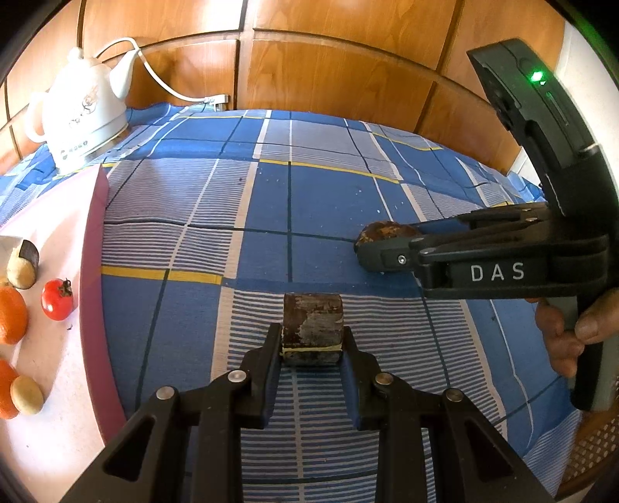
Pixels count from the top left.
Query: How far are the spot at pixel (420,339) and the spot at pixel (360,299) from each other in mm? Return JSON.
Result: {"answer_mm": 48}
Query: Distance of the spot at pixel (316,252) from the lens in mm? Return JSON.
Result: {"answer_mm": 166}
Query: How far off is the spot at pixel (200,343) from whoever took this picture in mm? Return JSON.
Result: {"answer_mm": 110}
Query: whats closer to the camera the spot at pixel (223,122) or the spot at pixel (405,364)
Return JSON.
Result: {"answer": "spot at pixel (405,364)"}
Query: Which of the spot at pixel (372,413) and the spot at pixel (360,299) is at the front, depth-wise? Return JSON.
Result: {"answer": "spot at pixel (372,413)"}
